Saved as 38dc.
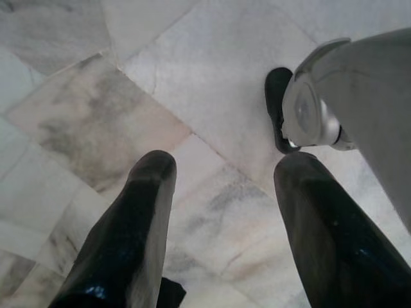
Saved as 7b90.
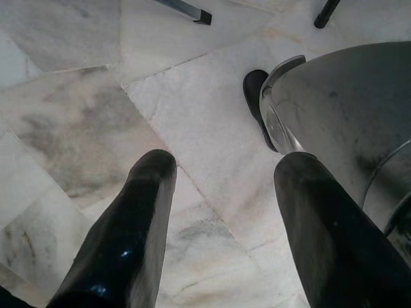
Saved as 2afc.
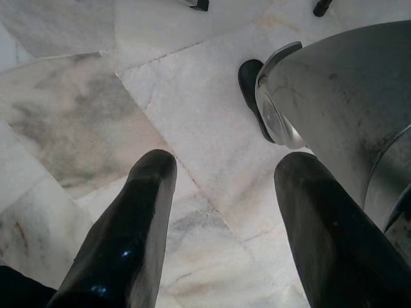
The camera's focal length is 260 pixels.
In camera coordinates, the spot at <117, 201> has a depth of 0.068 m.
